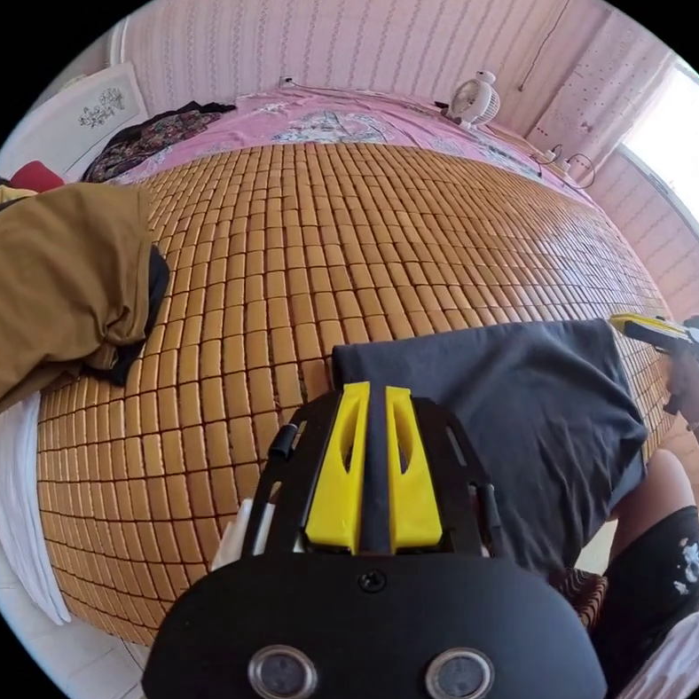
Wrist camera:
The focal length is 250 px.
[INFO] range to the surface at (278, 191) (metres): 0.361
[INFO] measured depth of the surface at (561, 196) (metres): 0.609
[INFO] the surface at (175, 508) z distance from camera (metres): 0.163
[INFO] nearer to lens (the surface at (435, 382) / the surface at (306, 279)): surface at (435, 382)
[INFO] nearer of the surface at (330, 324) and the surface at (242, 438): surface at (242, 438)
